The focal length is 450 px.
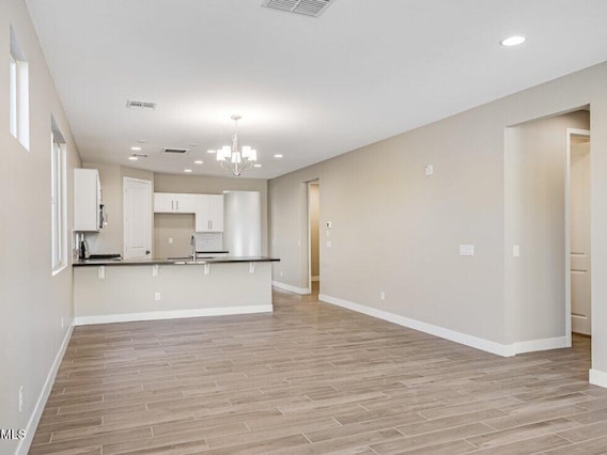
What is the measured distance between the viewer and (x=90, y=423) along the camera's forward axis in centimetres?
306

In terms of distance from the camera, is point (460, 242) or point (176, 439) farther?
point (460, 242)

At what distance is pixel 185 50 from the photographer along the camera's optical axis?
3.52 m

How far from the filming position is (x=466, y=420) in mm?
3210

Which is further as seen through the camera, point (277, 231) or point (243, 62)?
point (277, 231)

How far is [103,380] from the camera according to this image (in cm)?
397

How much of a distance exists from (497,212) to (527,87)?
1.31 m

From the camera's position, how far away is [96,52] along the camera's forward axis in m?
3.54

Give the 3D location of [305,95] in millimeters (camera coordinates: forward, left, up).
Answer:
(4686, -15, 1369)

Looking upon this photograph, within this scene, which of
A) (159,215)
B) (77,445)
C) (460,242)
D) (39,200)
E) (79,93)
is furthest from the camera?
(159,215)

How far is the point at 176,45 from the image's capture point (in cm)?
341

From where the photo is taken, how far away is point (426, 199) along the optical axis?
19.8ft

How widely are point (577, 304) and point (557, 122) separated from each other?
248 centimetres

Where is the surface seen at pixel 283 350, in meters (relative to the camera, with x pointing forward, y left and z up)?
(5.05, 0.22, -1.38)

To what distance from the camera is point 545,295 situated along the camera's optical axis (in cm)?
522

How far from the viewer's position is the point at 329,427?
3051 mm

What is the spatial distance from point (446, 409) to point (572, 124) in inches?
153

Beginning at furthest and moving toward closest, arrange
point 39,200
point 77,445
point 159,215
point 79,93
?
1. point 159,215
2. point 79,93
3. point 39,200
4. point 77,445

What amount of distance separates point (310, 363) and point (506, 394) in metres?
1.79

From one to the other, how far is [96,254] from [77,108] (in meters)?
3.79

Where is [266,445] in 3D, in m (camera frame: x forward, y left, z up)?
(2.78, 0.23, -1.35)

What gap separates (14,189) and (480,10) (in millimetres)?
3048
